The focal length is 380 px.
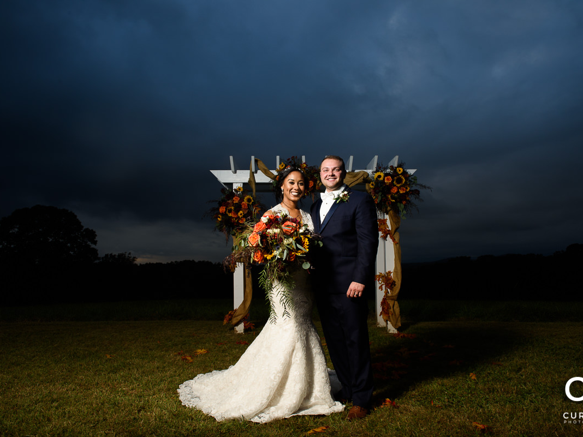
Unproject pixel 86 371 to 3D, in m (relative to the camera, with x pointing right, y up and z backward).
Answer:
(-2.50, -1.88, -4.64)

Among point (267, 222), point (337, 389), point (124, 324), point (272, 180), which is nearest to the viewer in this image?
point (267, 222)

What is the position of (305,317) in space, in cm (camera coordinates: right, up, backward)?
(13, -91, -346)

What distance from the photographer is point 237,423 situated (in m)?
3.08

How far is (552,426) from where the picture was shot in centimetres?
292

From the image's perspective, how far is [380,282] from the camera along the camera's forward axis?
712cm

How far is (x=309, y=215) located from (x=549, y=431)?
2596 mm

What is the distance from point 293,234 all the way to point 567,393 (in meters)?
3.12

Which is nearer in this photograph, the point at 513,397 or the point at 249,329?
the point at 513,397

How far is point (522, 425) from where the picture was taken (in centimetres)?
294

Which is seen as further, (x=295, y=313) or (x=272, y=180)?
(x=272, y=180)

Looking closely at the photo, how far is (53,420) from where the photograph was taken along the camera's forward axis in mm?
3201

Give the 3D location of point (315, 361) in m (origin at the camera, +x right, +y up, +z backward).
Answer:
(0.21, -1.29, -3.37)

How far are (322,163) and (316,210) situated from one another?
469mm

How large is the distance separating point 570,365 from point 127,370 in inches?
216

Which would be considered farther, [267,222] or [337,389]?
[337,389]

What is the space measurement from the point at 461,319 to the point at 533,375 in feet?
15.1

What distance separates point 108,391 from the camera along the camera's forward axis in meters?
3.89

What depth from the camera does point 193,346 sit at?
599 centimetres

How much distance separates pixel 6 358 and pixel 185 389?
3.33 metres

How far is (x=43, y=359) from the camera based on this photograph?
5285mm

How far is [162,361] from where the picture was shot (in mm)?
5049

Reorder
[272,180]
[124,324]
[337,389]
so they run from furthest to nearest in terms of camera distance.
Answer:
[124,324] > [272,180] > [337,389]
